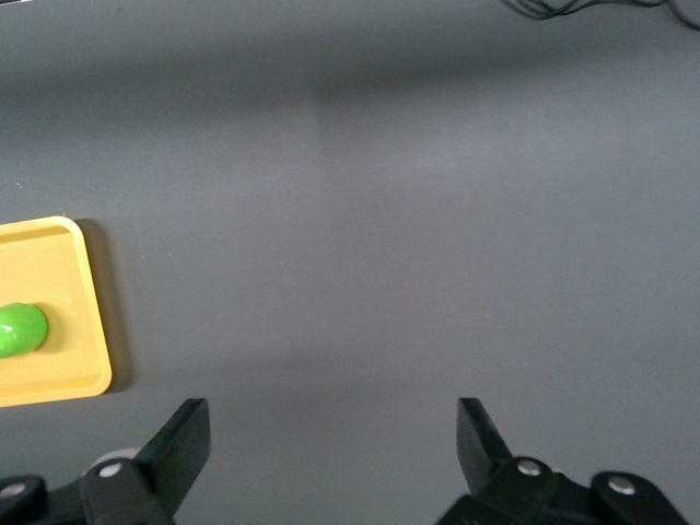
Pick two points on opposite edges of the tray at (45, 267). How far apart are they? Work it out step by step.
Real size ≈ 26.8 cm
Opposite edges: (36, 220), (57, 399)
Size in pixels = √((57 − 36)² + (399 − 220)²) = 180 px
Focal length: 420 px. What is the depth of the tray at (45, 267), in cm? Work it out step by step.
Distance from the camera = focal length × real size ÷ size in pixels = 420 × 26.8 ÷ 180 = 62.5 cm
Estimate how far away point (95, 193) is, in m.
0.611
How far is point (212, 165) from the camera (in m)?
0.589
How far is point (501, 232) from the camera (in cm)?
56.4
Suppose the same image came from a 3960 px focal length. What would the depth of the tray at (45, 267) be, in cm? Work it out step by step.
Distance from the camera = focal length × real size ÷ size in pixels = 3960 × 26.8 ÷ 180 = 589.6 cm
